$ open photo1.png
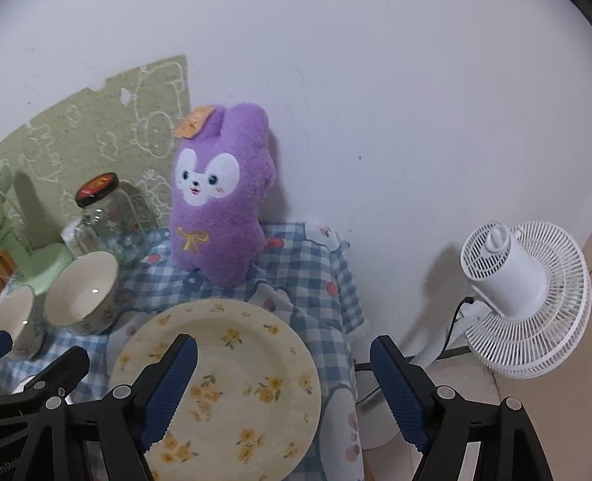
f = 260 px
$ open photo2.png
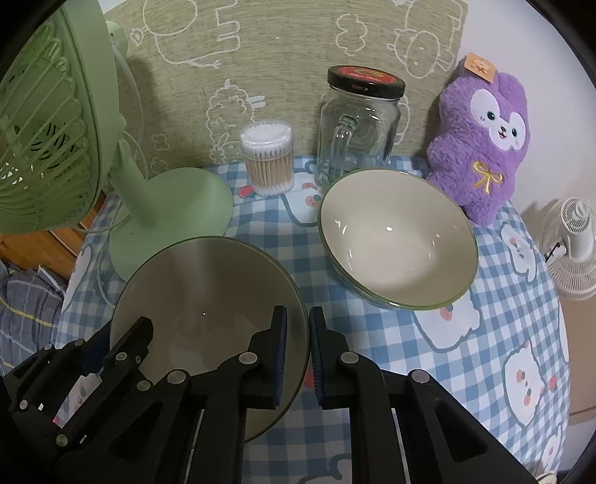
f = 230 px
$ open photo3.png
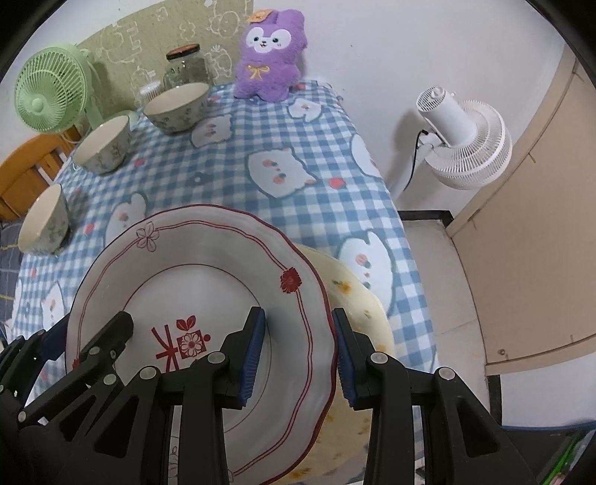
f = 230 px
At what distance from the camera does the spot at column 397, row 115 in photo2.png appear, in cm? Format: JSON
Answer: {"estimate_cm": 16.8}
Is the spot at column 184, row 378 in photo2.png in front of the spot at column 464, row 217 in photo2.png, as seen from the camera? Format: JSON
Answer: {"estimate": true}
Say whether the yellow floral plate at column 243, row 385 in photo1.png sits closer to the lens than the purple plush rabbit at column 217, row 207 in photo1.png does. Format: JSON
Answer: {"estimate": true}
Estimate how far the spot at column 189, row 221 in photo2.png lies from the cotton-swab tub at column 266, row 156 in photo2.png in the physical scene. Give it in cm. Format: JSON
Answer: {"estimate_cm": 10.2}
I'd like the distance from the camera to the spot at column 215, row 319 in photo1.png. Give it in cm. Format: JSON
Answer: {"estimate_cm": 25.5}
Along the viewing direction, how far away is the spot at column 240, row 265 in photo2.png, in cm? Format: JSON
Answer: {"estimate_cm": 14.4}
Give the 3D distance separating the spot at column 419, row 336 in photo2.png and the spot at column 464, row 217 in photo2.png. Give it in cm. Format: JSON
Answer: {"estimate_cm": 10.8}
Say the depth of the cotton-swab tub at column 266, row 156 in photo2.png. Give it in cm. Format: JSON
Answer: {"estimate_cm": 21.0}
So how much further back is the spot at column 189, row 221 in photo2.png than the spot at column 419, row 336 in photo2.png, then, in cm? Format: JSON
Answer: {"estimate_cm": 4.6}
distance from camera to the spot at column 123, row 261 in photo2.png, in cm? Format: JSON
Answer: {"estimate_cm": 19.9}
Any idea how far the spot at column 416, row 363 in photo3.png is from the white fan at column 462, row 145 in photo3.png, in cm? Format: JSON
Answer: {"estimate_cm": 53.4}
